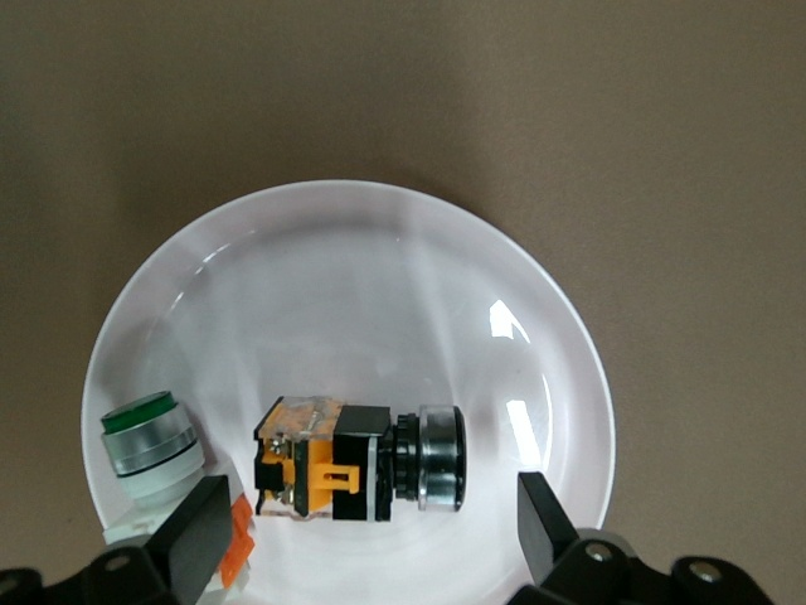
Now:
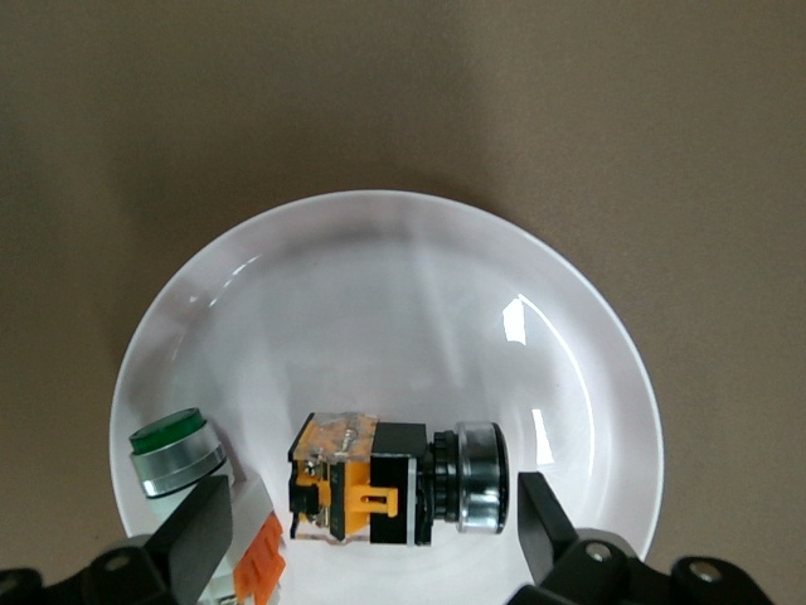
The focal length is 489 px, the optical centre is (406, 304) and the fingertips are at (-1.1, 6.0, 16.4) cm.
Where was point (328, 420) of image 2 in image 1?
[296, 403]
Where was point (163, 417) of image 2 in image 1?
[135, 400]
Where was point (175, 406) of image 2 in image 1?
[148, 388]
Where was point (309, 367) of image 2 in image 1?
[279, 351]
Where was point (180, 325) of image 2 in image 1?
[154, 309]
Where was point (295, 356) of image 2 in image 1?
[266, 340]
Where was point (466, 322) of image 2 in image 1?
[435, 312]
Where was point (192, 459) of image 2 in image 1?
[161, 439]
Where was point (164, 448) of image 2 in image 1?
[134, 427]
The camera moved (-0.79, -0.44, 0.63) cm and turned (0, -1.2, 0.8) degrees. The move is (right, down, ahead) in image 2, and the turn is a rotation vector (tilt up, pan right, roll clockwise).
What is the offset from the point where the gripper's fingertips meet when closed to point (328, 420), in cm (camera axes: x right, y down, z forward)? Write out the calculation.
Match in image 1: (296, 403)
Lens distortion: small
With the camera's turn undone = (296, 403) rotated by (0, 1.2, -0.8) degrees = (308, 404)
Disparity in x = 308 - 328 = -20 px
Pixels from centre = 308 - 406 = -98 px
Depth = (focal length * move right - pixels from centre * move ahead) / disparity = (489 * (-0.79) - (-98) * 0.63) / (-20) = (-386.31 - (-61.74)) / (-20) = -324.57 / (-20) = 16.2 cm
Right of the camera = (x - centre x) * depth / focal length = (328 - 406) * 16.2 / 489 = -2.6 cm
Down from the camera = (y - centre y) * depth / focal length = (420 - 304) * 16.2 / 489 = 3.8 cm
Offset = (right, down, depth) - fingertips = (-2.6, 3.8, 16.2) - (-1.1, 6.0, 16.4) = (-1.5, -2.2, -0.2) cm
If I closed now, would that point be between the fingertips? no
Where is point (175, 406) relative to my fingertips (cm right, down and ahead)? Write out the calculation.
Match in image 1: (148, 388)
Lens distortion: small
With the camera's turn undone = (148, 388) rotated by (0, 1.2, -0.8) degrees = (162, 391)
Disparity in y = 391 - 406 = -15 px
Pixels from centre = 391 - 304 = 87 px
Depth = (focal length * move down - pixels from centre * move ahead) / disparity = (489 * (-0.44) - 87 * 0.63) / (-15) = (-215.16 - 54.81) / (-15) = -269.97 / (-15) = 18.0 cm
Right of the camera = (x - centre x) * depth / focal length = (175 - 406) * 18.0 / 489 = -8.5 cm
Down from the camera = (y - centre y) * depth / focal length = (406 - 304) * 18.0 / 489 = 3.8 cm
Offset = (right, down, depth) - fingertips = (-8.5, 3.8, 18.0) - (-1.1, 6.0, 16.4) = (-7.4, -2.2, 1.6) cm
If I closed now, would that point be between the fingertips? no
